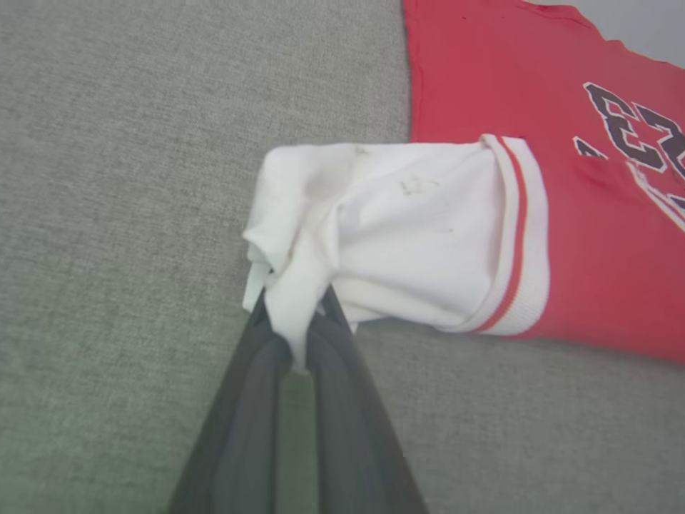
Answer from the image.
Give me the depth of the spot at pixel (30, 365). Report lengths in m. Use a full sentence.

From where the picture was taken, the spot at pixel (30, 365) is about 0.088 m away.

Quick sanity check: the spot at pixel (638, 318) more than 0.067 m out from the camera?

yep

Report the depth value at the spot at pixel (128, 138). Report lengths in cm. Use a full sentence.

The spot at pixel (128, 138) is at a depth of 12.2 cm.

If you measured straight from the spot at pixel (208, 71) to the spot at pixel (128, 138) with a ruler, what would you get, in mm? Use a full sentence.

The straight-line distance between the spot at pixel (208, 71) and the spot at pixel (128, 138) is 51 mm.

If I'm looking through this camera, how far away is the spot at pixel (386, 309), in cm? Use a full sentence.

From the lens, the spot at pixel (386, 309) is about 11.1 cm away.

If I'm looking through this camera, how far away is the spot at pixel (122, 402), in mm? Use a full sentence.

The spot at pixel (122, 402) has a depth from the camera of 92 mm.

